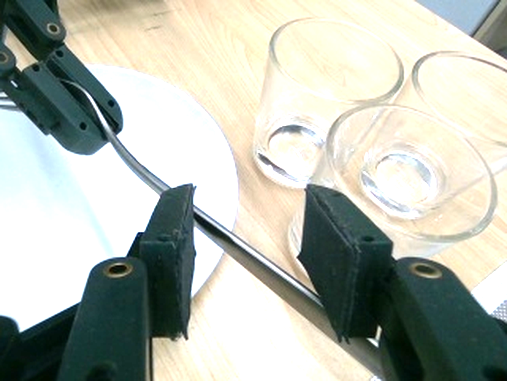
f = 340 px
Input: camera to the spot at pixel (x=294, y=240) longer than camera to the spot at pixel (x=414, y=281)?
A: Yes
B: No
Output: A: Yes
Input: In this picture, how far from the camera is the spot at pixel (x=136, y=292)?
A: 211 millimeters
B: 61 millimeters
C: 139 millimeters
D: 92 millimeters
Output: B: 61 millimeters
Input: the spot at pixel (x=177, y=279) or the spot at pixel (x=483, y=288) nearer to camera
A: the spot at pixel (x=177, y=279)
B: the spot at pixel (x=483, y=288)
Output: A: the spot at pixel (x=177, y=279)
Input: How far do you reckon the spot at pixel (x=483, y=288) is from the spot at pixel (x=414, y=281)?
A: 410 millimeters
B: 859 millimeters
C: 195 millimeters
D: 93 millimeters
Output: C: 195 millimeters
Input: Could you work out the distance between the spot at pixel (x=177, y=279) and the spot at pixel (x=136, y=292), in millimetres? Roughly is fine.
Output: 13 millimeters.
